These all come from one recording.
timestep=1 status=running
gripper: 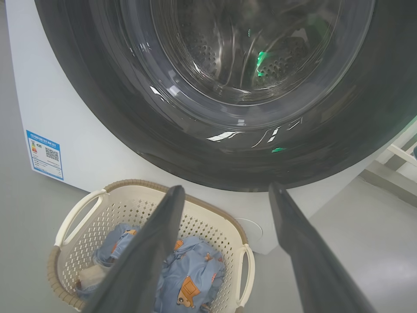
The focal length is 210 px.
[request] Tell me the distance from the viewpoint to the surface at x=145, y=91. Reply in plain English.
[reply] The camera's distance to the surface at x=145, y=91 comes out to 33.2 cm.
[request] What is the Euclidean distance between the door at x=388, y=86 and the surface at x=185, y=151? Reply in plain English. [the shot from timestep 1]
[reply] distance from the door at x=388, y=86 to the surface at x=185, y=151 is roughly 28.9 cm
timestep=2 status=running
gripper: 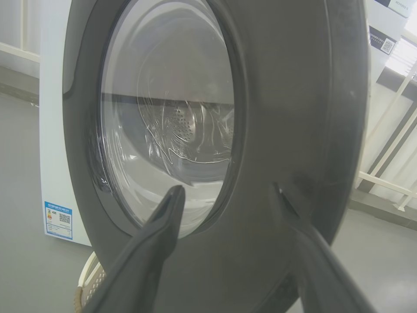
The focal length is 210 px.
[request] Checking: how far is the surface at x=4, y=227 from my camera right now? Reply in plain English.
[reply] The estimated depth of the surface at x=4, y=227 from the camera is 60.1 cm.
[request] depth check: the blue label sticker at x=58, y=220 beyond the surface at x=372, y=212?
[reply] no
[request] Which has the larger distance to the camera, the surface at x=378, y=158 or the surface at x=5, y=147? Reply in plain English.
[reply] Between the surface at x=378, y=158 and the surface at x=5, y=147, the object deeper in the scene is the surface at x=378, y=158.
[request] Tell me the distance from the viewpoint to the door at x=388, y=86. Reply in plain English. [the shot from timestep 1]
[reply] The door at x=388, y=86 is at a depth of 22.8 cm.
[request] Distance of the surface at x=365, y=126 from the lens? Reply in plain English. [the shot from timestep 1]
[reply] The camera depth at the surface at x=365, y=126 is 25.5 cm.
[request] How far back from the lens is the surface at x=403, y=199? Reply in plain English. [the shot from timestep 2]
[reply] The camera sees the surface at x=403, y=199 at a depth of 142.4 cm.
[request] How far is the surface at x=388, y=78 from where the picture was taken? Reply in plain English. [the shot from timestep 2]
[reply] The picture puts the surface at x=388, y=78 at a depth of 119.5 cm.
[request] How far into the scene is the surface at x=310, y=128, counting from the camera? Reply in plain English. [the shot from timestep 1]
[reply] From the lens, the surface at x=310, y=128 is about 29.3 cm away.
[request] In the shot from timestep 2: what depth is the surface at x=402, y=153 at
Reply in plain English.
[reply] Relative to the camera, the surface at x=402, y=153 sits at a depth of 133.8 cm.
